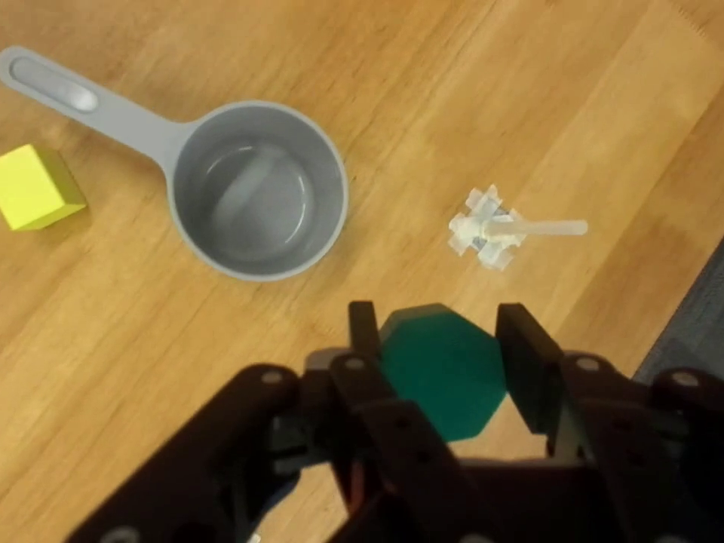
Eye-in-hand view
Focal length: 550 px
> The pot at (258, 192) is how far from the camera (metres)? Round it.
Its depth is about 0.32 m.
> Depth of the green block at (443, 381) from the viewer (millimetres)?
Maybe 157 mm.
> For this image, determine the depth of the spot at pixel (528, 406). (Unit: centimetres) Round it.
Its depth is about 14 cm.
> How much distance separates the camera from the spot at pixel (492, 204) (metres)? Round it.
Roughly 0.36 m from the viewpoint.
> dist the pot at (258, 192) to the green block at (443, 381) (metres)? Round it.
It comes to 0.20 m.
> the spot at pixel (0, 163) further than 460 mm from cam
No.
